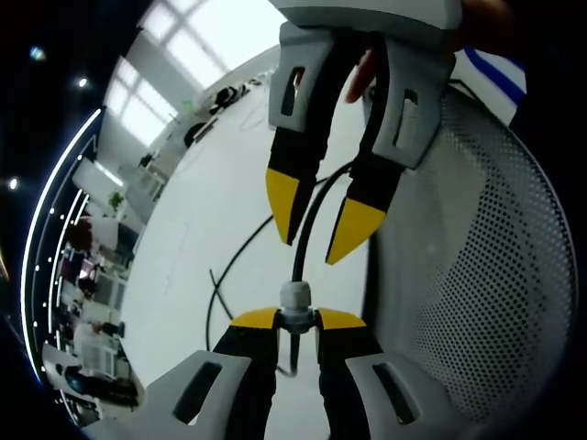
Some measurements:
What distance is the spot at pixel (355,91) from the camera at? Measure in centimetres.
around 11.1 cm
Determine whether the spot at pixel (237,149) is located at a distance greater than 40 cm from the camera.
yep
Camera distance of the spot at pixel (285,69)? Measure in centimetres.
around 7.0 cm
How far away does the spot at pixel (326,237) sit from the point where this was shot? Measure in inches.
around 13.0 in
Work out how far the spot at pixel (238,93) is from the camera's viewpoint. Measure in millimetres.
around 1154 mm
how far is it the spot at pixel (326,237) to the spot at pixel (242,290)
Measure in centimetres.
around 19.5 cm
